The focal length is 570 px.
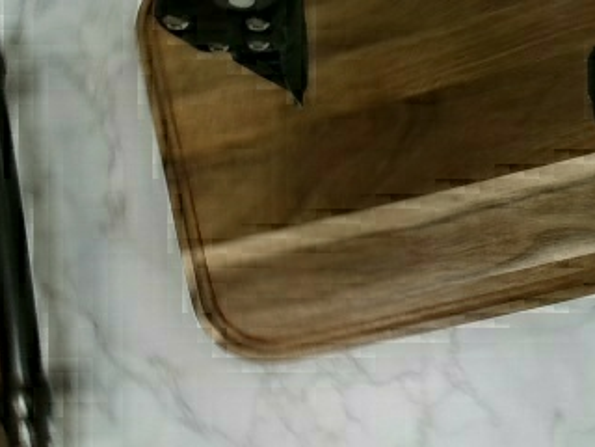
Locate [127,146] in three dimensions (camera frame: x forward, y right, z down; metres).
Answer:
(0.439, -0.127, -0.058)

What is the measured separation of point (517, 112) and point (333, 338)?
20.4cm

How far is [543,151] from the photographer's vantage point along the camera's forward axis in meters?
0.39

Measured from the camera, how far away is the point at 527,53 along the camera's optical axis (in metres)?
0.40

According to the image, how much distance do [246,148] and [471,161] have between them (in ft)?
0.53

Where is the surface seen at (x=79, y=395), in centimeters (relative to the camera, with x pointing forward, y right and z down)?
(41.6, -15.3, 12.1)

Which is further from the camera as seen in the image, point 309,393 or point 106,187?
point 106,187

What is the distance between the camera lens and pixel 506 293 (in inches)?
14.97

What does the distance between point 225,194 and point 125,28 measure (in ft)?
0.52

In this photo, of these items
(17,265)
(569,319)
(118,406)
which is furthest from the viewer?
(118,406)

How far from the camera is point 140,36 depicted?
0.45 meters

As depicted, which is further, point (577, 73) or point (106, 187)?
point (106, 187)

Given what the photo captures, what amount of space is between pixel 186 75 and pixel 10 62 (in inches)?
5.72

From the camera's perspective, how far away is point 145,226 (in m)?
0.43

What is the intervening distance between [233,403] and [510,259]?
214 mm

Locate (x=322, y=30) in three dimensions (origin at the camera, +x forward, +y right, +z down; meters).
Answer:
(0.423, 0.019, -0.142)

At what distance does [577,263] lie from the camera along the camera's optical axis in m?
0.38

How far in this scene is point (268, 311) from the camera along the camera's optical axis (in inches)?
15.48

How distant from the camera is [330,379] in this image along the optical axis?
394 millimetres

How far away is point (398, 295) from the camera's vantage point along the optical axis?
1.270 ft

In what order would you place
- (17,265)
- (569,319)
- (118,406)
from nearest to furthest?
(17,265)
(569,319)
(118,406)

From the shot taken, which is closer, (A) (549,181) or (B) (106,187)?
(A) (549,181)

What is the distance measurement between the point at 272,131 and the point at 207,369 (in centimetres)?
17.4
